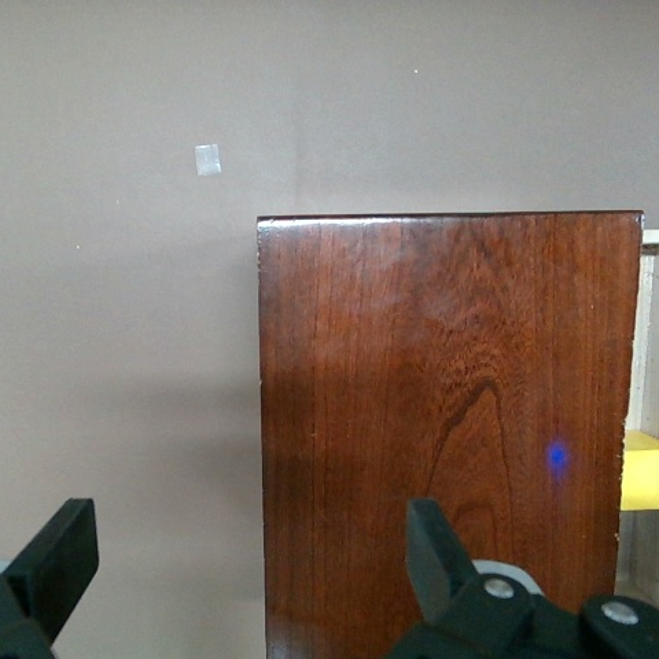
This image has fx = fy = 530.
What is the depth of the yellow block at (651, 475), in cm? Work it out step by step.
True size ≈ 5.5 cm
Endpoints: (650, 508), (653, 438)
Size in pixels = √((653 − 650)² + (508 − 438)²) = 70 px
Depth = focal length × true size / size in pixels = 530 × 5.5 / 70 = 41.6 cm
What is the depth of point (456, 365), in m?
0.366
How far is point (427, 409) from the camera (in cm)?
37.1
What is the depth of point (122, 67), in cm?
53.9
